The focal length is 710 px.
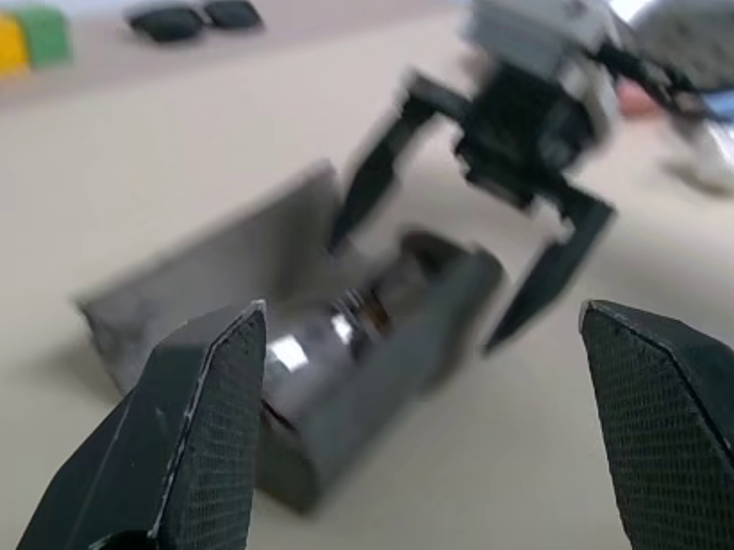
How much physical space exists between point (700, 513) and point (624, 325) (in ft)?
0.086

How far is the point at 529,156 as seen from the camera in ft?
0.941

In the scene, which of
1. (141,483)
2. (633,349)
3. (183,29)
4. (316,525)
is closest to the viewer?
(141,483)

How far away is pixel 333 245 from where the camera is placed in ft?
1.033

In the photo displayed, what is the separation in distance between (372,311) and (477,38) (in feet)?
0.381

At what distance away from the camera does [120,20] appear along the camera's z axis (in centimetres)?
70.4

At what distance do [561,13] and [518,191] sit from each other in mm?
70

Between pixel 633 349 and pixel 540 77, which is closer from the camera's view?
pixel 633 349

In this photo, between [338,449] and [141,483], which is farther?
[338,449]

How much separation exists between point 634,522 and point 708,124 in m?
0.462

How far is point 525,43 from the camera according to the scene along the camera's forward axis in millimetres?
266

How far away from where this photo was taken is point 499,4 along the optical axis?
0.261 metres

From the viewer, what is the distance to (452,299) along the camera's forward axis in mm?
289

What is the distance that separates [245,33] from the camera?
695 millimetres

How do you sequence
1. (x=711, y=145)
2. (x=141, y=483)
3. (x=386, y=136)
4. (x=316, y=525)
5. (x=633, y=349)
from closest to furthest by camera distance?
(x=141, y=483), (x=633, y=349), (x=316, y=525), (x=386, y=136), (x=711, y=145)

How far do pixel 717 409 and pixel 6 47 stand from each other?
604 mm

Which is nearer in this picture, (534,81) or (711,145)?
(534,81)

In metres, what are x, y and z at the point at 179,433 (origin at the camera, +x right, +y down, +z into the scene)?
(-0.018, 0.015, 0.066)

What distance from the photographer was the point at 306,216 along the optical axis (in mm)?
325

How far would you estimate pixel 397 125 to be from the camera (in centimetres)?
31.0

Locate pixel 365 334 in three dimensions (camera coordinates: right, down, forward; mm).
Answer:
(-1, 24, 281)

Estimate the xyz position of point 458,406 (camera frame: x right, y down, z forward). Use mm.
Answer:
(36, 52, 279)
